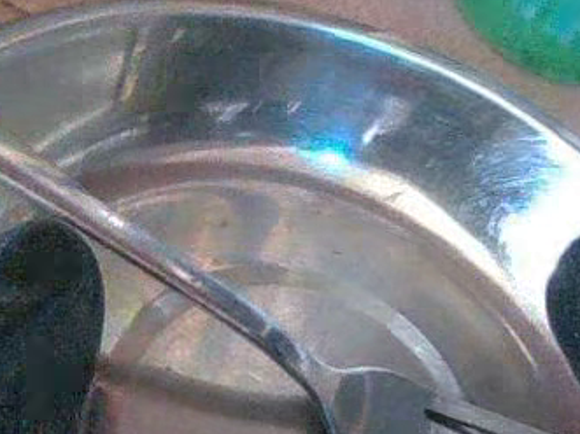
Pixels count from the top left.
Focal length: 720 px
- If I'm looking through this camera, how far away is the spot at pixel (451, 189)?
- around 0.160 m
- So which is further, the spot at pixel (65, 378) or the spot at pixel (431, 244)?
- the spot at pixel (431, 244)
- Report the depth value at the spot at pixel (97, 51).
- around 0.131 m
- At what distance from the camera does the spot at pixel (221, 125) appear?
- around 0.153 m
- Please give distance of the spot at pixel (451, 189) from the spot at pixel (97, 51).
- around 0.082 m
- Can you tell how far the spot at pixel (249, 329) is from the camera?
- around 0.136 m
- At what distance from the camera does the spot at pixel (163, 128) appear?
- around 0.148 m
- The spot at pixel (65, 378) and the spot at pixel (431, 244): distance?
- around 0.099 m
